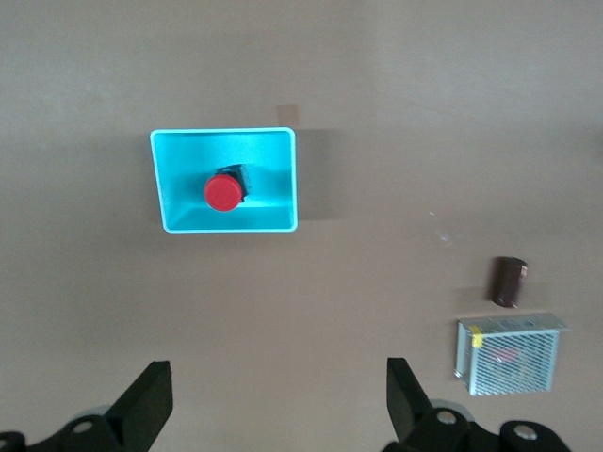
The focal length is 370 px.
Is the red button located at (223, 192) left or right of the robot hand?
left

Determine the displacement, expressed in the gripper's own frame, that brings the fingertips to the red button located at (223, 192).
Left: 2.8 in / up: 3.2 in / forward: 8.4 in

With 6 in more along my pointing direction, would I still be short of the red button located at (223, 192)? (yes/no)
Yes

